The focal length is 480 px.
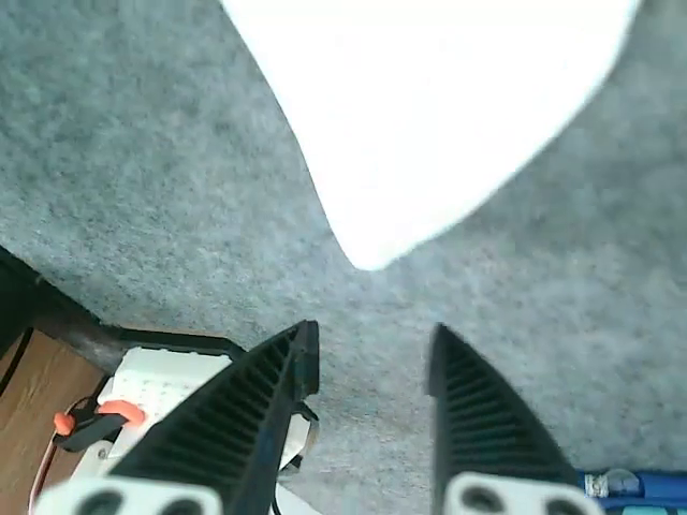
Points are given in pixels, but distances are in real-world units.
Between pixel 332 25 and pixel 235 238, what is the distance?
84mm

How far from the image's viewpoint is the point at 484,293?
0.172 meters

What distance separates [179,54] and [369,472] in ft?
0.826

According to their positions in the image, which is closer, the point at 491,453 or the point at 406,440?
the point at 491,453

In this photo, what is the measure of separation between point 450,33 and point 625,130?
5.3cm

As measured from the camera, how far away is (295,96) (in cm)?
13.3

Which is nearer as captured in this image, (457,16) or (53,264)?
(457,16)

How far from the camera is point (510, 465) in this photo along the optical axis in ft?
0.272

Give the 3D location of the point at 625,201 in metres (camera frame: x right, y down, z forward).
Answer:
(0.077, -0.016, 0.137)

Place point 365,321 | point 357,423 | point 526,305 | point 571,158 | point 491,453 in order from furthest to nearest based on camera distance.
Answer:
point 357,423 → point 365,321 → point 526,305 → point 571,158 → point 491,453

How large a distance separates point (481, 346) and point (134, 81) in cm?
15.1

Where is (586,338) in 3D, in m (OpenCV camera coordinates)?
(0.085, 0.030, 0.178)

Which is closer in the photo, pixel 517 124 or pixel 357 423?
pixel 517 124

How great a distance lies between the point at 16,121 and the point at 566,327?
0.655ft

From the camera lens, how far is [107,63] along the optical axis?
137 millimetres

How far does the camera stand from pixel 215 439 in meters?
0.090

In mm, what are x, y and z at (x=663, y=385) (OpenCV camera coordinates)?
(120, 49, 188)

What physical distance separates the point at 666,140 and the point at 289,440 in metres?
0.207

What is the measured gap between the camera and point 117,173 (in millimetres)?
164

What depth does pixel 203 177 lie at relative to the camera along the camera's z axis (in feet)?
0.520

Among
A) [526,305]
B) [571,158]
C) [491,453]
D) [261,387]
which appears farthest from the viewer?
[526,305]

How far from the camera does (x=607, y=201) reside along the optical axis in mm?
138

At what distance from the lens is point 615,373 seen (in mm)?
189
